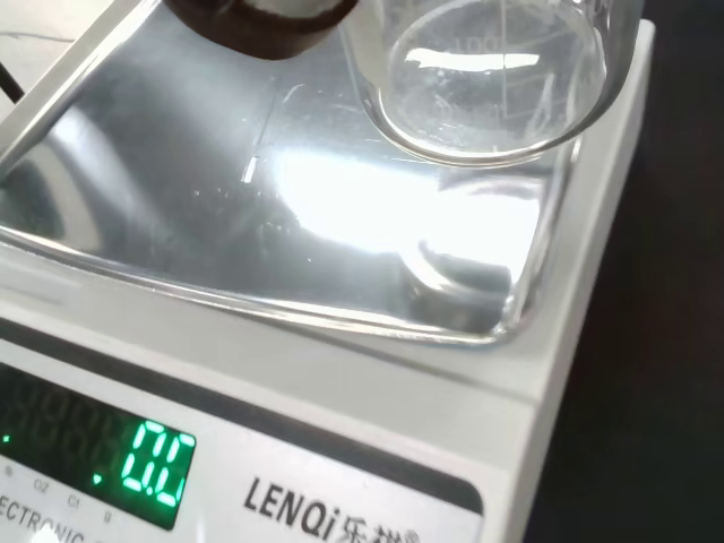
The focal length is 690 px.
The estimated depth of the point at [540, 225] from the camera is 19 cm.
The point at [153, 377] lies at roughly 19 cm from the camera.
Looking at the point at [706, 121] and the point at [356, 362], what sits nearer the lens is the point at [356, 362].
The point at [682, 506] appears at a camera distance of 20 cm.
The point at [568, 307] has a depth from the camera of 18 cm.
